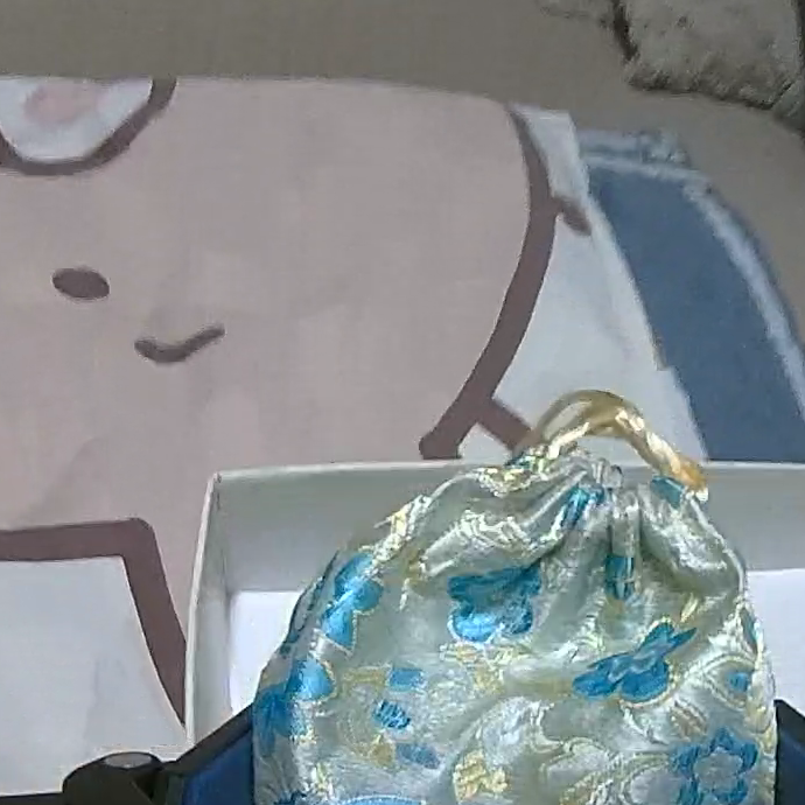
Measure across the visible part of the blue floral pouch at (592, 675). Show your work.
Actual span ≈ 7.2 cm
Edges: (267, 667), (771, 680)
Span in pixels = sqrt((771 - 267)^2 + (680 - 667)^2) = 504 px
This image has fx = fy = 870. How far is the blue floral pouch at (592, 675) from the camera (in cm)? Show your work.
Distance from the camera = focal length * actual span / span in pixels = 870 * 7.2 / 504 = 12.4 cm
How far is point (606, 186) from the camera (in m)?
0.39
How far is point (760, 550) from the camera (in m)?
0.27
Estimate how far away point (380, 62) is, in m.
0.45
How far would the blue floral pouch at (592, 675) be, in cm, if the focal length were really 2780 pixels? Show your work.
Distance from the camera = focal length * actual span / span in pixels = 2780 * 7.2 / 504 = 39.7 cm
